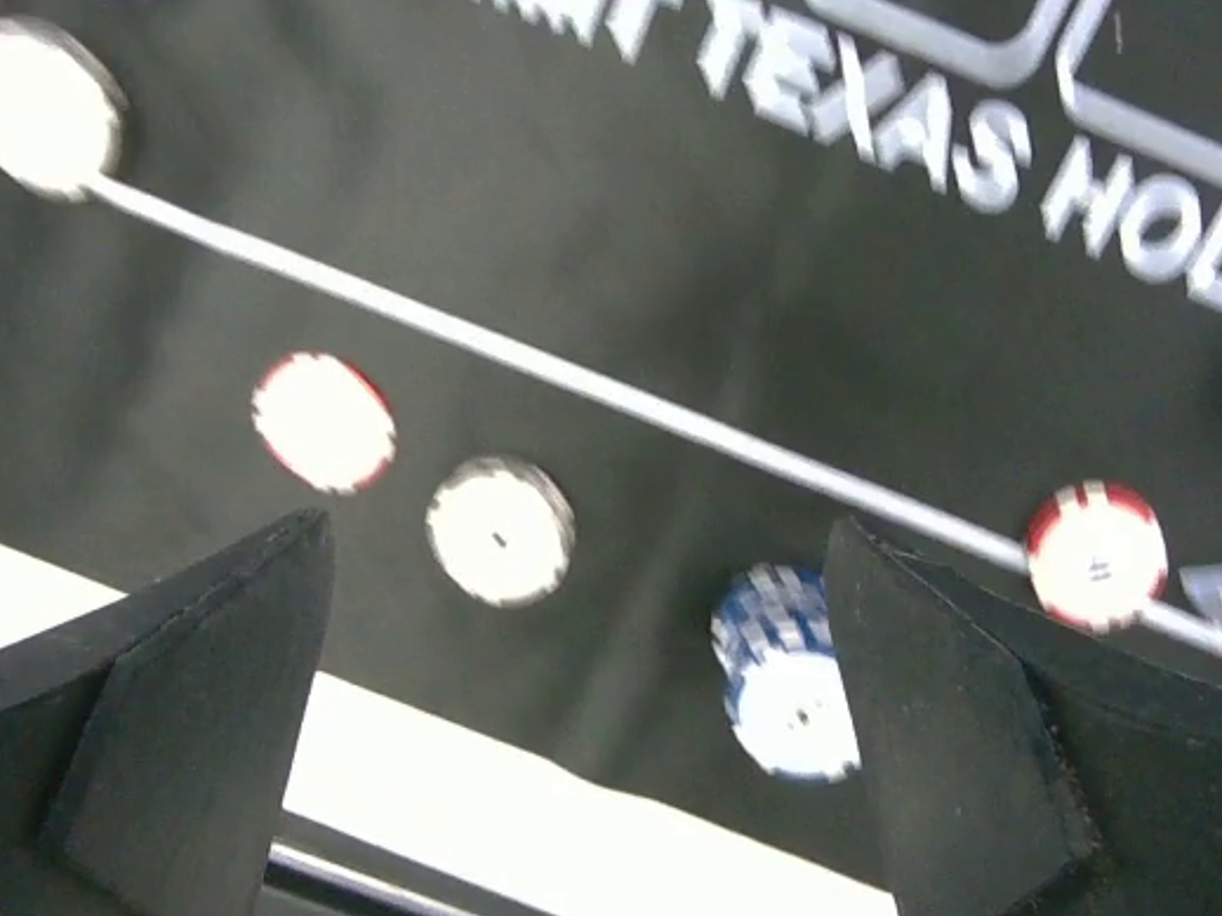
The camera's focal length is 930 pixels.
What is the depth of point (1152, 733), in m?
0.064
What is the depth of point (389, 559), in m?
0.304
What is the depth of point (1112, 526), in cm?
27.6
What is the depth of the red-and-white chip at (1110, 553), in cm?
27.2
